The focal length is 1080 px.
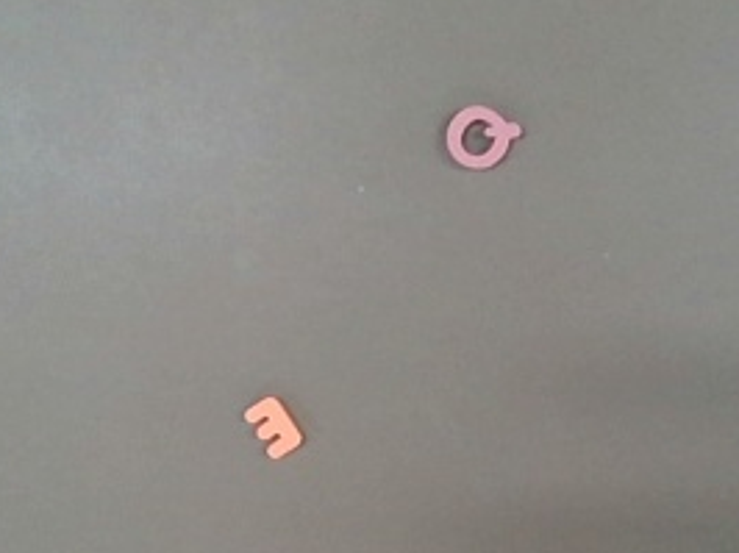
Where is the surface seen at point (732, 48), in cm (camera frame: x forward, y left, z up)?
(58.7, -19.2, 11.9)

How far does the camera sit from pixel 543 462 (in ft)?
1.961

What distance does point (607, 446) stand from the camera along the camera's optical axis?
0.597 metres

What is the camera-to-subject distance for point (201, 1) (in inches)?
23.37

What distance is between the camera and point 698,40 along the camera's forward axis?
58.7 cm

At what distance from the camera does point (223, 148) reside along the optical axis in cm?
59.6

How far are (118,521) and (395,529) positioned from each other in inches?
6.27

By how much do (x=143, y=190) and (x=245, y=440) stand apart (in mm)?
149

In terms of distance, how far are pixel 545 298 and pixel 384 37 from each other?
0.164 metres

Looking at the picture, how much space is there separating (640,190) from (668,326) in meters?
0.076

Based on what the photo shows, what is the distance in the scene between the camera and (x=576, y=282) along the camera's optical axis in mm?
594

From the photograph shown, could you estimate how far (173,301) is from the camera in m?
0.600

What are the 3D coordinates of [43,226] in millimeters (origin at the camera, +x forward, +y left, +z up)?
(601, 180, 26)

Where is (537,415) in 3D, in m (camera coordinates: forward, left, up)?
(0.597, -0.094, -0.078)

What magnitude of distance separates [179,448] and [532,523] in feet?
0.671

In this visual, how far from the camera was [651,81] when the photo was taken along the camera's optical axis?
1.932 feet

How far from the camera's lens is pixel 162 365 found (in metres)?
0.602

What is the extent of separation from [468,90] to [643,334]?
0.163 metres
